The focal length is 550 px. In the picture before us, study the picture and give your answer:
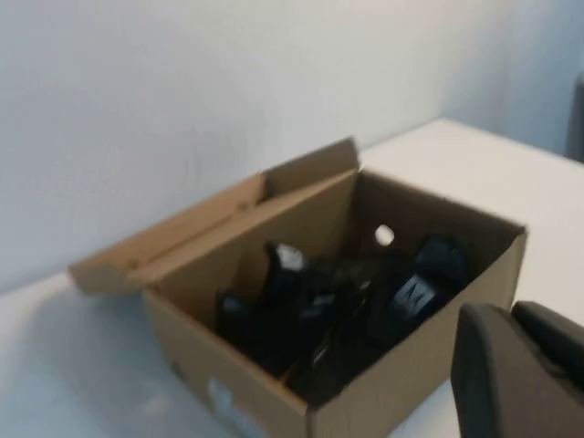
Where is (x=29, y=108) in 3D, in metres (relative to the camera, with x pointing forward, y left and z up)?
(0.607, 0.282, 0.134)

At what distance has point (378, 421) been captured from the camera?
45.0 cm

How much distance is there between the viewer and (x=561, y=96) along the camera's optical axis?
1.27 m

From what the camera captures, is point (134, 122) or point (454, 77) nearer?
point (134, 122)

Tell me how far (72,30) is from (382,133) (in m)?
0.54

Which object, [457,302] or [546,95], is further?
[546,95]

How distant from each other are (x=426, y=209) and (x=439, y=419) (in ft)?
0.70

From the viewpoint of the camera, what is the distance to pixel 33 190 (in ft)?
2.13

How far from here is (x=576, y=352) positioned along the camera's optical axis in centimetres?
8.2

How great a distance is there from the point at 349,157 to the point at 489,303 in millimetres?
247

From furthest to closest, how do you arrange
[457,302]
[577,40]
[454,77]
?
[577,40]
[454,77]
[457,302]

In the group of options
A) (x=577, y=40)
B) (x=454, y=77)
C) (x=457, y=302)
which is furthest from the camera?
(x=577, y=40)

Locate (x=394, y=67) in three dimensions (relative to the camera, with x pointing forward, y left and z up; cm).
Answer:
(91.2, -17.3, 26.8)

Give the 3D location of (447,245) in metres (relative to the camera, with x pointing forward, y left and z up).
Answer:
(0.532, -0.152, -0.013)

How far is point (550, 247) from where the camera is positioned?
0.70 meters

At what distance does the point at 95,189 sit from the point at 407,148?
0.53m

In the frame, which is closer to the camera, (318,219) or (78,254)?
(318,219)

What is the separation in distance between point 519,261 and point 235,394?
0.29 metres

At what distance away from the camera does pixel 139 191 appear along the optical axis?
28.80 inches

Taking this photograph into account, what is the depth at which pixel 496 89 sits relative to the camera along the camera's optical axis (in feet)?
3.65

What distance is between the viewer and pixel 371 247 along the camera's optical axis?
0.68 meters

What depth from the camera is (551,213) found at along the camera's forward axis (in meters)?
0.76

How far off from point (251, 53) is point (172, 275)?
14.34 inches
